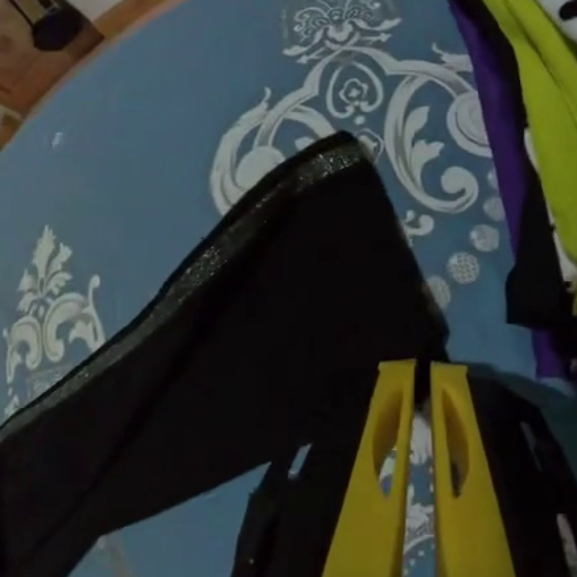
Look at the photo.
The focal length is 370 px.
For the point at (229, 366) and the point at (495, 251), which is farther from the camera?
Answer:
The point at (229, 366)
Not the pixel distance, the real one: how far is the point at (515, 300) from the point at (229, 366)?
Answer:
160 millimetres
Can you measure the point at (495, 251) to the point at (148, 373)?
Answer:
225 millimetres
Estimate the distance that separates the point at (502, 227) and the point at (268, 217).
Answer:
129 millimetres
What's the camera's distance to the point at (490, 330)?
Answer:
158 millimetres
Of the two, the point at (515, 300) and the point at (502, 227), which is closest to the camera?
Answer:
The point at (515, 300)
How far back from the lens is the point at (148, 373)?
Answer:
245 millimetres
